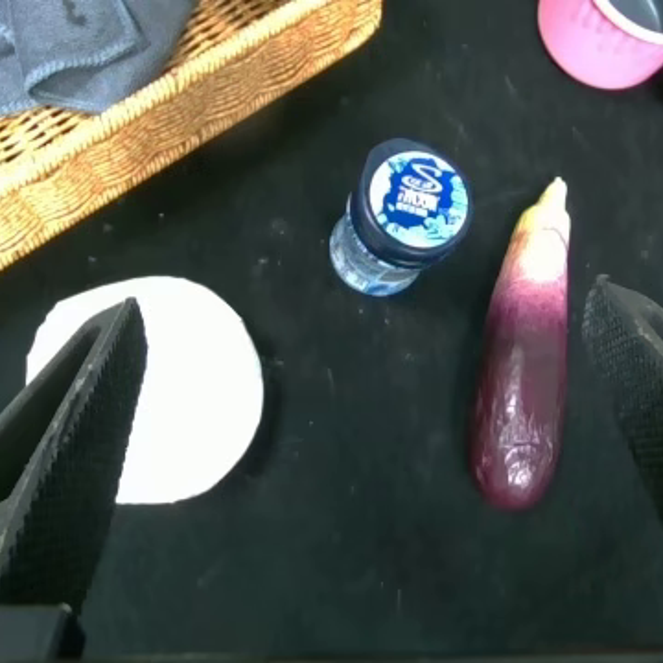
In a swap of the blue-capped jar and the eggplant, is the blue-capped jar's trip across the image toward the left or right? Right.
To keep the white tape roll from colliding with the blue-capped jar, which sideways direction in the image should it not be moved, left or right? Right.
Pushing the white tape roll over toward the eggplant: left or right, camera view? Right.
